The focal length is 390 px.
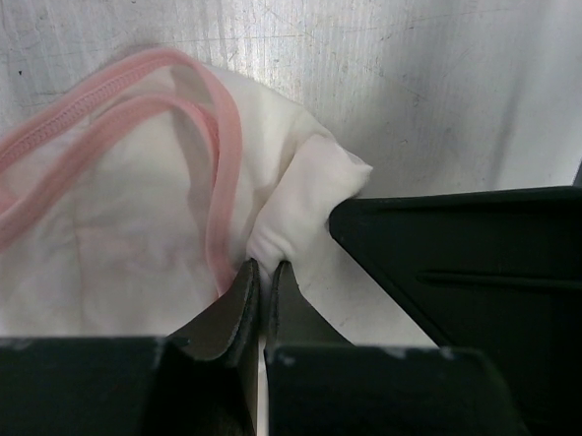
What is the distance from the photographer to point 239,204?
148 millimetres

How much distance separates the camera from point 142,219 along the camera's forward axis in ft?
0.44

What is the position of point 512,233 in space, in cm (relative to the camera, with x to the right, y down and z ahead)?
(6.1, 0.4, 10.6)

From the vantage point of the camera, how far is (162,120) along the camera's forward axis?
124 millimetres

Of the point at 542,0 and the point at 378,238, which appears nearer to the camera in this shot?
the point at 378,238

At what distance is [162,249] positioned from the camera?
142mm

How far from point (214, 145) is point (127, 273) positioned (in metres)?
0.06

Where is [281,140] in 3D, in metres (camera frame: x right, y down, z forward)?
(-0.004, -0.029, 0.144)

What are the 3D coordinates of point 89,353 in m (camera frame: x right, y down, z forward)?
(-0.017, 0.011, 0.032)

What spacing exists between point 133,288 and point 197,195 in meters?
0.04

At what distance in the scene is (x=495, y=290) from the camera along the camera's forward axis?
10.8 centimetres

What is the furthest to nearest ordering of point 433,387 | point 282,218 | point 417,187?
point 417,187 → point 282,218 → point 433,387

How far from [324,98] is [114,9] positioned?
75mm

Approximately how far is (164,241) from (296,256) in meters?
0.05

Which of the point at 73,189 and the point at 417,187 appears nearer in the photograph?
the point at 73,189

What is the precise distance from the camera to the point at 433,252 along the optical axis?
0.12 m

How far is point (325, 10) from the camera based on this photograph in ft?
0.44

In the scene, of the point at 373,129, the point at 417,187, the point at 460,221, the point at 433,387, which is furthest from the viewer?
the point at 417,187

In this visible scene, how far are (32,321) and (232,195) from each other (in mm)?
82

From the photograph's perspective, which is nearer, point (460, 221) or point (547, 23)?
point (460, 221)

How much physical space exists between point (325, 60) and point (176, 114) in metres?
0.06

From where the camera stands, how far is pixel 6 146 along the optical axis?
0.11 meters

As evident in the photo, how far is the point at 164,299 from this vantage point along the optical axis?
15.0cm
